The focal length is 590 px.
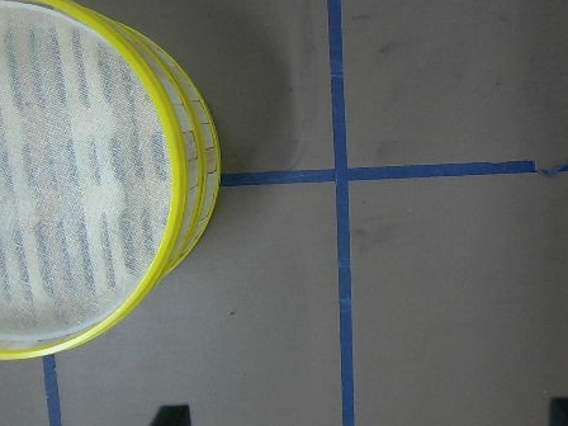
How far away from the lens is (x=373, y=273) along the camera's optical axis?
18.55 inches

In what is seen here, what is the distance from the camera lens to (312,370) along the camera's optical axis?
1.602 ft

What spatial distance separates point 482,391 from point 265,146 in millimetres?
271

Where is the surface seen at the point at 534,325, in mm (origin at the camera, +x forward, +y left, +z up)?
(471, -205, -92)

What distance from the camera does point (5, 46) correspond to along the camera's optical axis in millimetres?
367

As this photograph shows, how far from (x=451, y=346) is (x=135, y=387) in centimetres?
26.4

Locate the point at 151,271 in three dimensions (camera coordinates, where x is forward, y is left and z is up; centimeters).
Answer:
(35.1, 7.7, -3.4)

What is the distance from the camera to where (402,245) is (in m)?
0.466

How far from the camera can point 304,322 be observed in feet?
1.580

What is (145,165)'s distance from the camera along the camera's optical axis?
14.81 inches

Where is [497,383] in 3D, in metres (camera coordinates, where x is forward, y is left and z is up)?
(0.481, -0.178, -0.142)

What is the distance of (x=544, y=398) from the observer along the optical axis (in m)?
0.481

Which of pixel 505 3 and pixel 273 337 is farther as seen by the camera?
pixel 273 337

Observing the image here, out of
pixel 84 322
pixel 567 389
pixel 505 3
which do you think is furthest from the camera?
pixel 567 389

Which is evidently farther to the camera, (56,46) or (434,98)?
(434,98)

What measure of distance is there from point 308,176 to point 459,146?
12.1 centimetres

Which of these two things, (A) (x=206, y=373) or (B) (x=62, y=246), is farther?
(A) (x=206, y=373)

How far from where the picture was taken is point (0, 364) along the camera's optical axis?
1.648 ft

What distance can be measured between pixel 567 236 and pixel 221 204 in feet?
0.913

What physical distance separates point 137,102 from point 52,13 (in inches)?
2.74

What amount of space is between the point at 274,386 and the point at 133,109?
0.839 feet

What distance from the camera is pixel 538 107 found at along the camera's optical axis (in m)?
0.441

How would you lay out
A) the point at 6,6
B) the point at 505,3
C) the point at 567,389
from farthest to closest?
the point at 567,389, the point at 505,3, the point at 6,6
